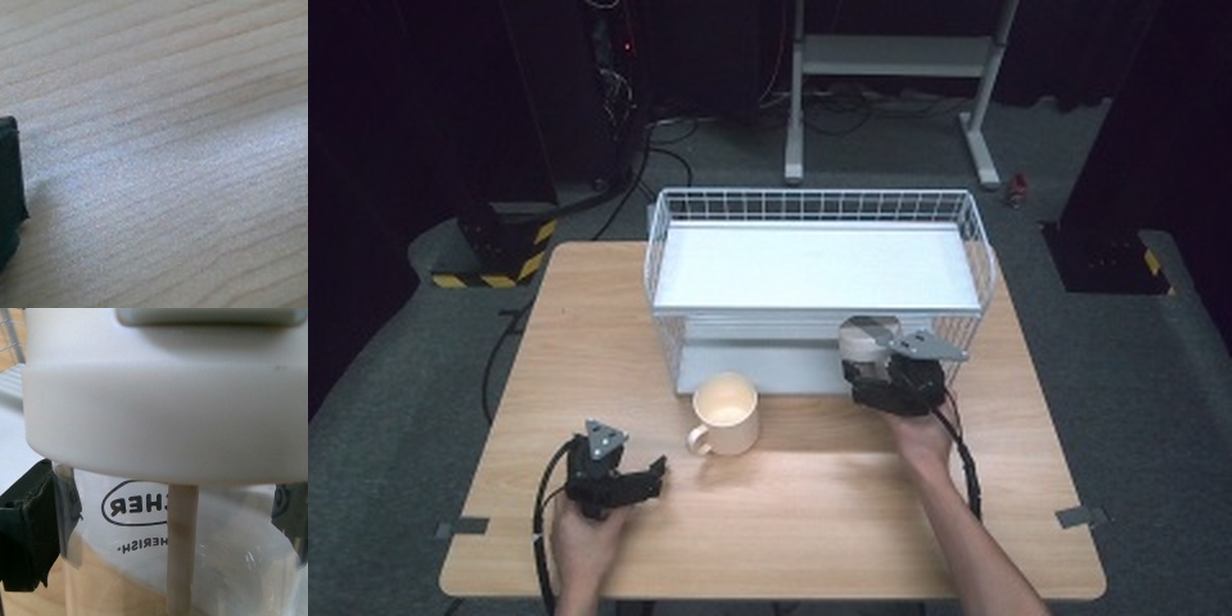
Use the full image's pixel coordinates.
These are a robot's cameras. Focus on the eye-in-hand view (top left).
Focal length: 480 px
The surface at x=12, y=112 lies at roughly 11.5cm from the camera.
The surface at x=77, y=145 lies at roughly 11.1cm from the camera.
The surface at x=66, y=83 lies at roughly 11.8cm from the camera.
The surface at x=145, y=285 lies at roughly 9.8cm from the camera.
The surface at x=254, y=18 lies at roughly 12.7cm from the camera.
